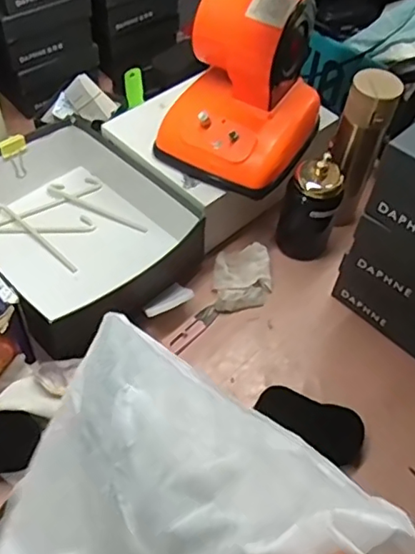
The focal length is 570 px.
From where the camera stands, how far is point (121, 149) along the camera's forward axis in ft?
2.729

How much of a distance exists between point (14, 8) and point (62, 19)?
88mm

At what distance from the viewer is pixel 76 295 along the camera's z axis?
2.565 feet

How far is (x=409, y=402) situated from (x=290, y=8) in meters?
0.506

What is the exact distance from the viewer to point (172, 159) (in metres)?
0.806

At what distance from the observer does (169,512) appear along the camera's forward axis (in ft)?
1.176

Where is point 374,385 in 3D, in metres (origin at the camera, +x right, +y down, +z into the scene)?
(0.218, 0.141, 0.751)

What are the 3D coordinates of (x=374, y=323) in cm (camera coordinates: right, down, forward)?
(23.0, 6.5, 79.6)

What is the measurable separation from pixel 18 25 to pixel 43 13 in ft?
0.148

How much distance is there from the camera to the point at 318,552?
0.302 m

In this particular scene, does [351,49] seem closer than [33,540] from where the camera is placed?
No

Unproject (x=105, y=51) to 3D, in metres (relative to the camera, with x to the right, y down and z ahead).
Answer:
(-0.185, -0.405, 1.036)

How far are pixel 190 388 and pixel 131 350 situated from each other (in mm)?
59

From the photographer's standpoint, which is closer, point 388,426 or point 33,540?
point 33,540

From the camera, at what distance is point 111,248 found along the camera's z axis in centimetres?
84.4

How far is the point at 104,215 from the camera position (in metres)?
0.883

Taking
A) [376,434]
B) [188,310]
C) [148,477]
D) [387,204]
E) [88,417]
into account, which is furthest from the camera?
[188,310]

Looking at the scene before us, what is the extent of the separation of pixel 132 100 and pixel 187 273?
384 mm

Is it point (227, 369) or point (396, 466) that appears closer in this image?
point (396, 466)

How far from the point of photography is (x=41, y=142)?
0.886 meters

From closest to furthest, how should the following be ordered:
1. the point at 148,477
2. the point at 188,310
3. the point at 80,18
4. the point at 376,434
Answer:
the point at 148,477 → the point at 376,434 → the point at 188,310 → the point at 80,18

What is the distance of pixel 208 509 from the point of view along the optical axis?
34.8cm

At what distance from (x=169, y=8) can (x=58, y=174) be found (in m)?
0.384
